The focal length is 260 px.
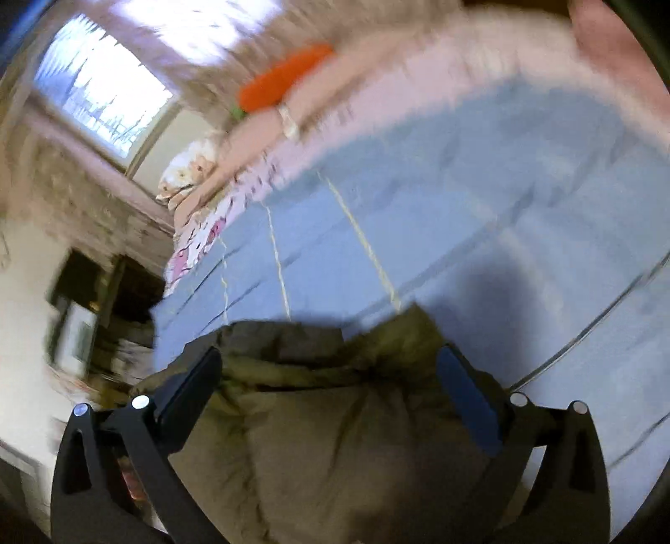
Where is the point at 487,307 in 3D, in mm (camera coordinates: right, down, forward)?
(162, 36, 234)

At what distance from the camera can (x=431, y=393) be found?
22.0cm

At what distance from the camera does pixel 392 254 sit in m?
0.34

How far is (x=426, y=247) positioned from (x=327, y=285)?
5.94 inches

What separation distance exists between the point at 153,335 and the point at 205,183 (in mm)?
1313

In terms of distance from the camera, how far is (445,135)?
0.37 meters

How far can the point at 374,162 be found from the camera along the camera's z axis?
44.6 centimetres

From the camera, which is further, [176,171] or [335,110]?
[176,171]

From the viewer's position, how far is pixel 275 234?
523 millimetres

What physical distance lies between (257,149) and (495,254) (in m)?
0.90

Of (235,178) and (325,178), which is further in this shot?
(235,178)

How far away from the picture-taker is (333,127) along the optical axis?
63.8cm

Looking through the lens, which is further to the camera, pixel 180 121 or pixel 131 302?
pixel 131 302

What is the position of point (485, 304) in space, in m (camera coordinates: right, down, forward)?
(0.160, 0.033, 0.237)

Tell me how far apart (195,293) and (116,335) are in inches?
47.06

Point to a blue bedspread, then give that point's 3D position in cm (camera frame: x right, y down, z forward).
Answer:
(461, 218), at (16.4, -6.9, 29.5)

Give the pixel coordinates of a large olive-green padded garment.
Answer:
(335, 419)

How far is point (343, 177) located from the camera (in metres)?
0.48

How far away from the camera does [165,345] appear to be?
0.63 metres

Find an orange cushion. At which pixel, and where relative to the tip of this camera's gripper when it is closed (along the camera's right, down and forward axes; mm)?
[285,80], offset (-204, -866, 745)
